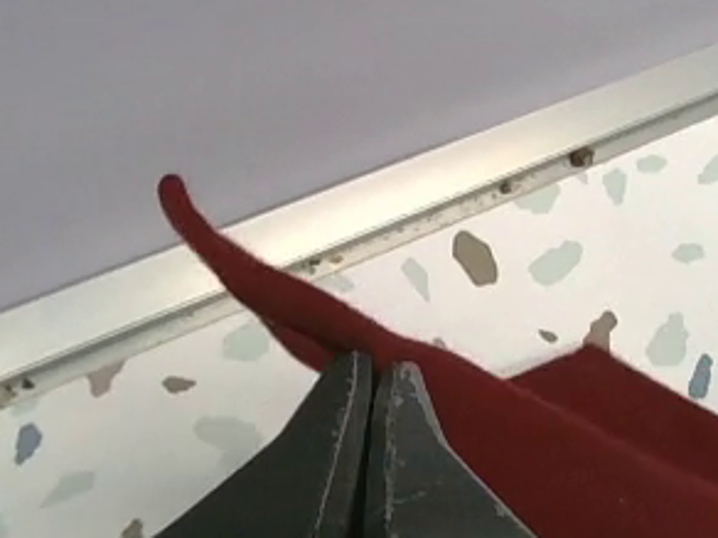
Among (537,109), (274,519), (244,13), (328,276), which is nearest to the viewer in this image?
(274,519)

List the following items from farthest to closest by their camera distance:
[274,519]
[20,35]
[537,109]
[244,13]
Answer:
1. [537,109]
2. [244,13]
3. [20,35]
4. [274,519]

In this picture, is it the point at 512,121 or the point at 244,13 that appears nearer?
the point at 244,13

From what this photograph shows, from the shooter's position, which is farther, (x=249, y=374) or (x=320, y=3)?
(x=249, y=374)

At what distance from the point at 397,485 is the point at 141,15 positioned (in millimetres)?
153

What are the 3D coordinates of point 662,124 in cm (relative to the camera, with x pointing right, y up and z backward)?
(11.1, 5.3, -34.1)

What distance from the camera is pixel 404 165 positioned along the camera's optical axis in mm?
324

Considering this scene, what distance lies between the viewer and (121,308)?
11.54 inches

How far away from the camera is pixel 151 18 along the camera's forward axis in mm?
217

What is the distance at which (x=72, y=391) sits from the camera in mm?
279

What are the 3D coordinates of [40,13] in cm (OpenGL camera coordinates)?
(-6.6, 5.3, -20.2)

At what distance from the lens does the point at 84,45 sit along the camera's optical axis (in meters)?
0.215

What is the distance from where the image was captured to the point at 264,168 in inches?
11.71

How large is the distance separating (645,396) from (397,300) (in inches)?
3.21

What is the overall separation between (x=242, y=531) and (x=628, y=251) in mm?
253

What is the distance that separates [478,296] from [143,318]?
0.102 metres

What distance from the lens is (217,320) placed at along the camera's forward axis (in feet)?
0.958

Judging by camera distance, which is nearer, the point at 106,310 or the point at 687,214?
the point at 106,310

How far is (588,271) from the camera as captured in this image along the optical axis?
31.1cm

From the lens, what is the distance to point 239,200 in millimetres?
306

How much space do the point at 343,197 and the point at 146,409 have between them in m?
0.092

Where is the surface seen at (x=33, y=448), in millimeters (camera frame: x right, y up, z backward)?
(-88, -49, -271)

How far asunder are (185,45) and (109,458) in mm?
116
